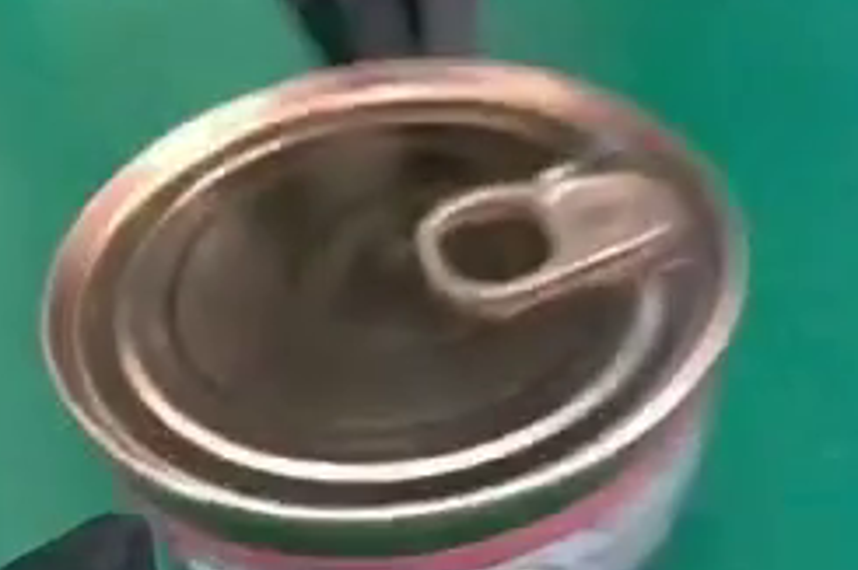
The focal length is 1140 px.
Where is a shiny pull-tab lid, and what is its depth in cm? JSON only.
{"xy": [537, 239], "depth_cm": 14.2}
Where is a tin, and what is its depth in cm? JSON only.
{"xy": [443, 494], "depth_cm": 11.6}
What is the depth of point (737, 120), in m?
0.233
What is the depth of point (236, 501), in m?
0.116
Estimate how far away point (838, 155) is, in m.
0.222
